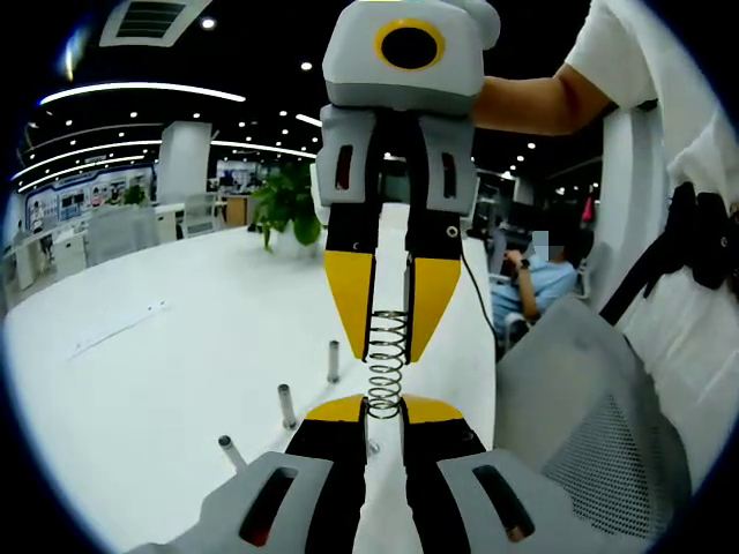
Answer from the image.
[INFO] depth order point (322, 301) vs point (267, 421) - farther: point (322, 301)
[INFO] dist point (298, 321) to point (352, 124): 0.355 m
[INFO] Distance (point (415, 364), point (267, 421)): 0.216 m
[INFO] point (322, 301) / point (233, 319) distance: 0.182 m
